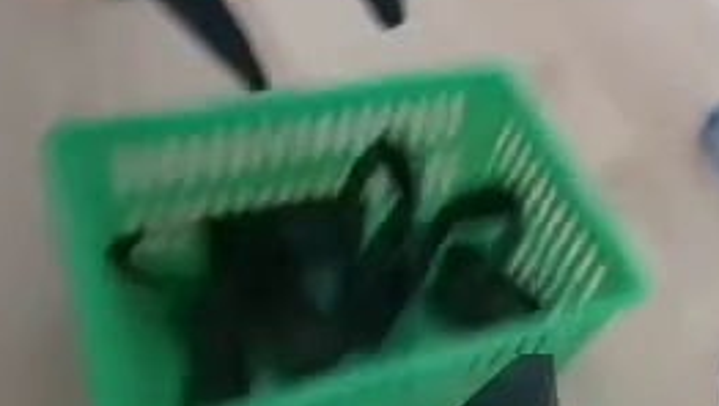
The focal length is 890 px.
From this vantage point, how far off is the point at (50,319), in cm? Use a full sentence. The distance between the lens and the point at (50,319) is 30.7cm.
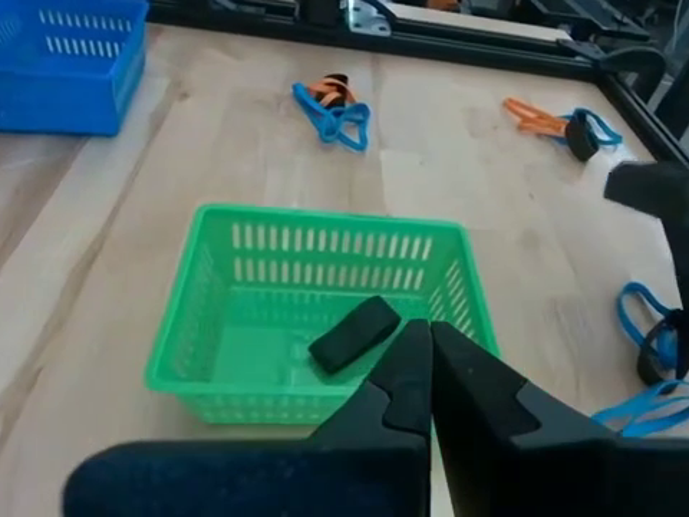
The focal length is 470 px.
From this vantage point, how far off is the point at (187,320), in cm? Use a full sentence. The distance between the lens and the point at (187,320) is 22.2cm.
